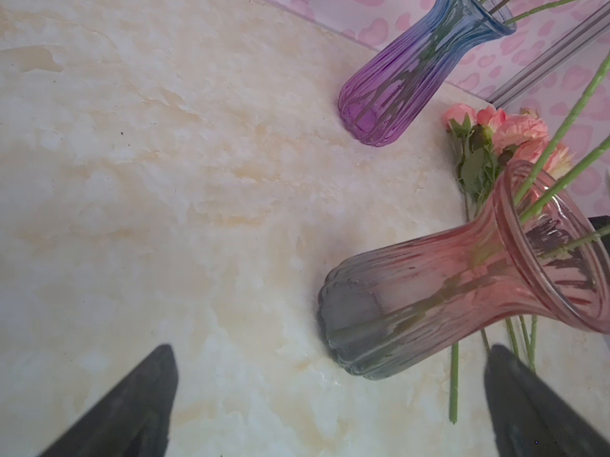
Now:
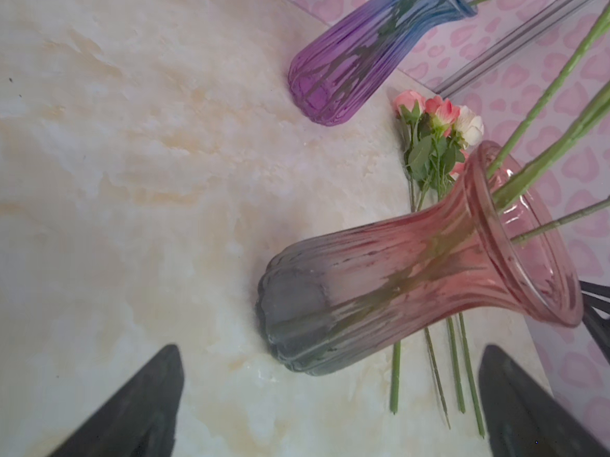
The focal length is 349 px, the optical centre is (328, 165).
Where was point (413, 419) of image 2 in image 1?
[474, 431]
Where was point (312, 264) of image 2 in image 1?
[365, 276]
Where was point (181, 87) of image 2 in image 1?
[247, 124]
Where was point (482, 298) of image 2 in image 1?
[520, 306]
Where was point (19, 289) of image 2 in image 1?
[135, 297]
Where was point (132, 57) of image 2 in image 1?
[207, 103]
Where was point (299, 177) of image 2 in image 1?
[351, 196]
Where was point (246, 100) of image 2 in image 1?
[301, 130]
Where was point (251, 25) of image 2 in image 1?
[303, 61]
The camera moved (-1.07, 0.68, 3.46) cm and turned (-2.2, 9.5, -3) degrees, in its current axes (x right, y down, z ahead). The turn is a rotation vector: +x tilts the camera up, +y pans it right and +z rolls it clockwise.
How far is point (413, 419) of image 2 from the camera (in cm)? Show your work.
Same point in image 1: (474, 431)
Lens distortion: small, but non-square pixels can throw off triangulation
Depth by eye ≈ 36.3 cm
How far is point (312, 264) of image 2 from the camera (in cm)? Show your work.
Same point in image 1: (365, 276)
Lens distortion: small, but non-square pixels can throw off triangulation
Depth by eye ≈ 26.6 cm
